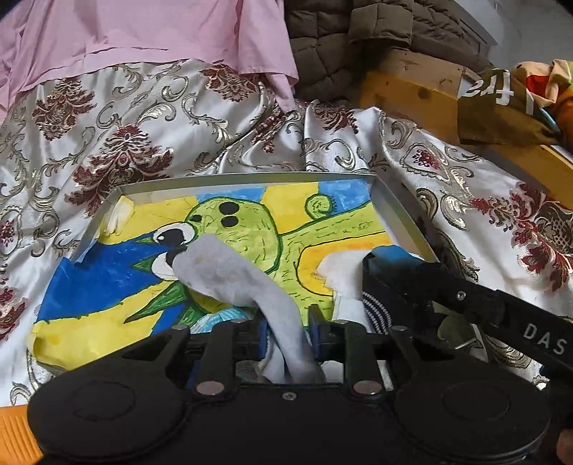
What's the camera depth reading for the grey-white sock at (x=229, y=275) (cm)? 15.1cm
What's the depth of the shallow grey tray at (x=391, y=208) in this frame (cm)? 31.2cm
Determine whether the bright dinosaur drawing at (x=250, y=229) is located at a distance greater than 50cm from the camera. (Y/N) N
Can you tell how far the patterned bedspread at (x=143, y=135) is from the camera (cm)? 34.7cm
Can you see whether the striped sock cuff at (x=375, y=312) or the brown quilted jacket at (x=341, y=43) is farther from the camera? the brown quilted jacket
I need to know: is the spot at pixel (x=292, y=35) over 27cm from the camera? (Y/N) Y
